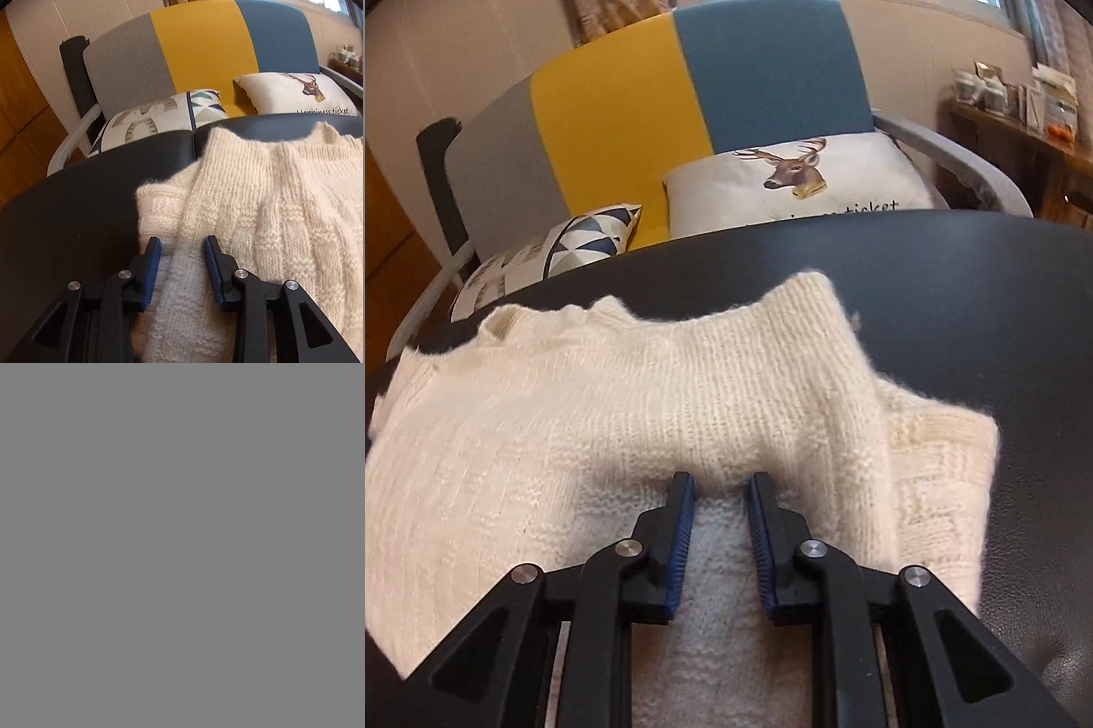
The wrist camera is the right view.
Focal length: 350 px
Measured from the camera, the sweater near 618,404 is 15.6 centimetres away.
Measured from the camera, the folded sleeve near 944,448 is 11.2 centimetres away.
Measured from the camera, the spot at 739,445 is 12.8 centimetres away.
